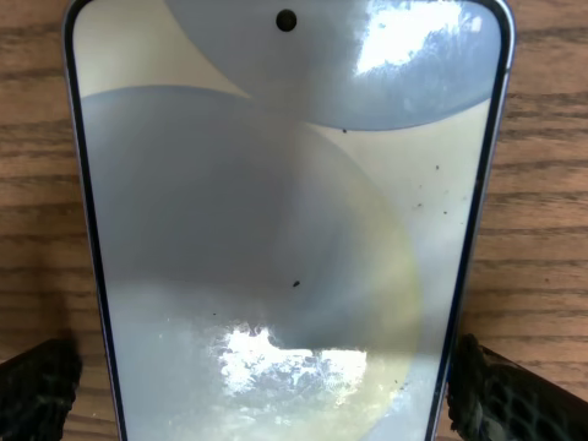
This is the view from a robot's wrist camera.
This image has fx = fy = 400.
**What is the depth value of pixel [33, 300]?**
It's roughly 0.088 metres from the lens.

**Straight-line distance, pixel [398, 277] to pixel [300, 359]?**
My estimate is 0.029 metres.

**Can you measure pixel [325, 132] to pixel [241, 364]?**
Somewhere around 0.054 metres.

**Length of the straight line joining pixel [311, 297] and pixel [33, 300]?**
0.064 metres

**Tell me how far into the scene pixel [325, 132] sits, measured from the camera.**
Pixel [325, 132] sits about 0.074 metres away.

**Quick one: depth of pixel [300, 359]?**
Maybe 0.090 metres.

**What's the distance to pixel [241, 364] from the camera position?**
The depth is 0.090 metres.

